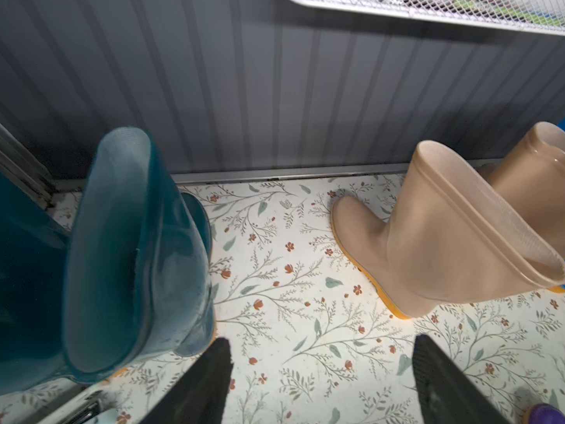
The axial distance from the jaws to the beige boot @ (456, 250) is 17 centimeters.
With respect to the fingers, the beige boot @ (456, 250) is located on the right.
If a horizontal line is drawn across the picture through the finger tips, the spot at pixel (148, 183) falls above it.
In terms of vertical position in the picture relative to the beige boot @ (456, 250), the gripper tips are further down.
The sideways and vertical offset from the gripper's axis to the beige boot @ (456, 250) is 15 centimeters to the right and 9 centimeters down.
